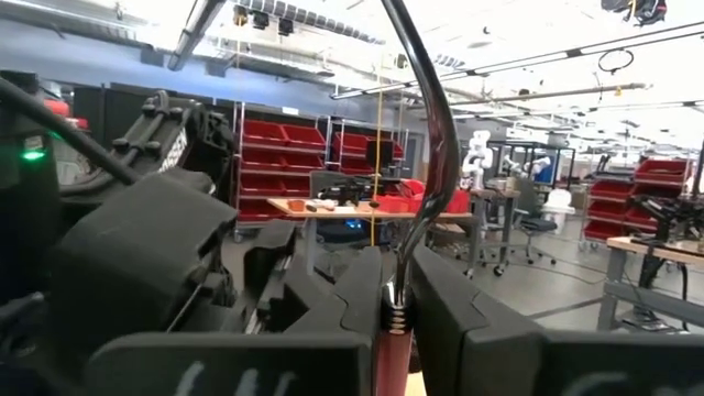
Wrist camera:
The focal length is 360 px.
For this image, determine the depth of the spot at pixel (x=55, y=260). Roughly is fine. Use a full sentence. From the lens, the spot at pixel (x=55, y=260) is about 10 cm away.
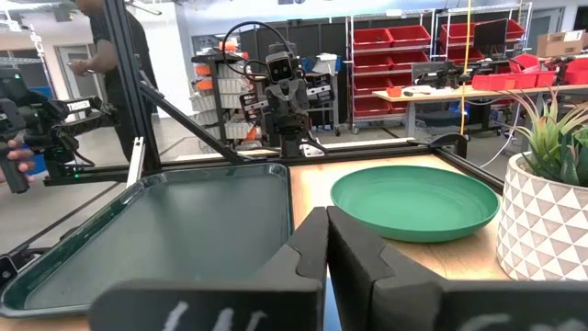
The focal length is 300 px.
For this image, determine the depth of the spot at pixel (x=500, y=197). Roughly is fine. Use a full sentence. From the lens, the spot at pixel (x=500, y=197) is about 51 cm away.
